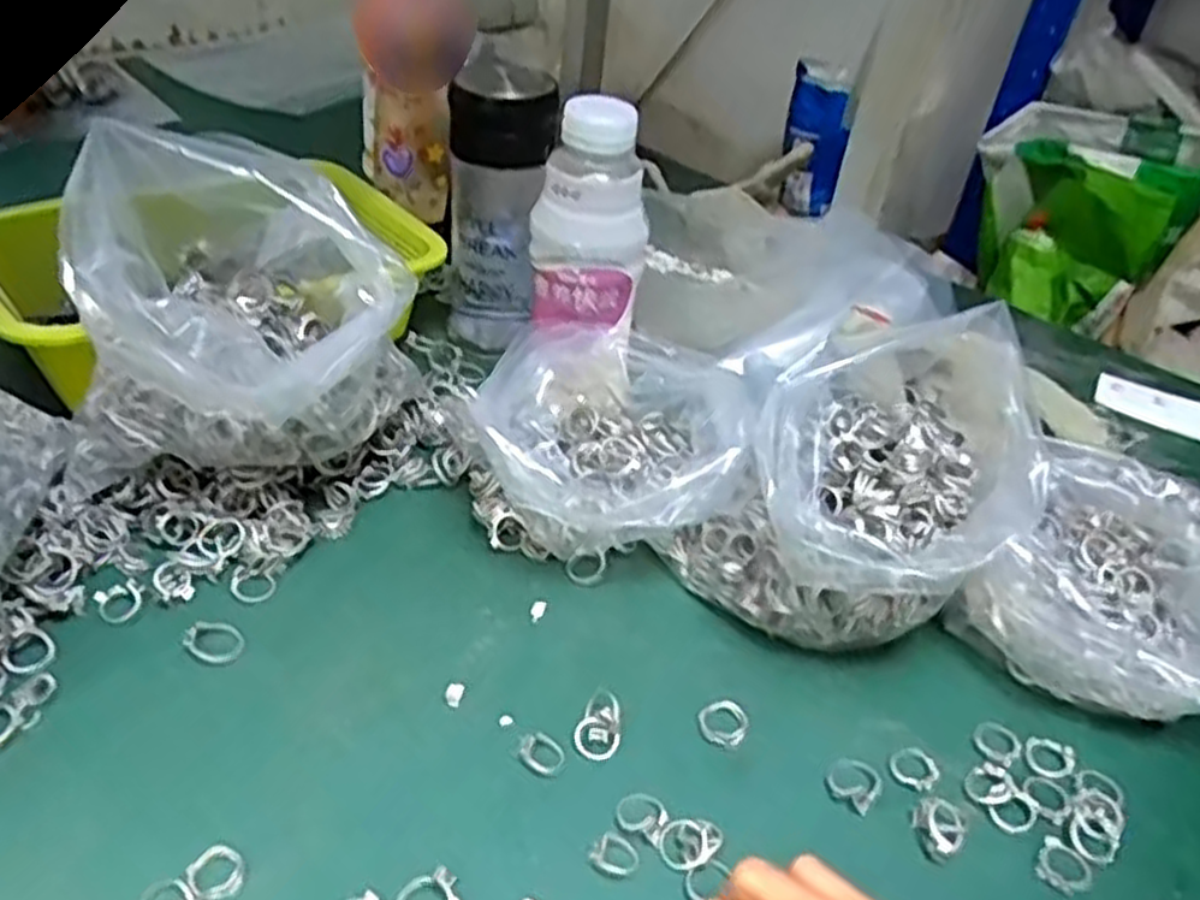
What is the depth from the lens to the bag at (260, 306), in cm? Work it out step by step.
Edges: (100, 117), (100, 490)
Real size across the line of sight ≈ 18.3 cm
Apparent size = 490 − 117 = 373 px
Focal length ≈ 950 px
Depth = focal length × real size ÷ apparent size = 950 × 18.3 ÷ 373 = 46.6 cm
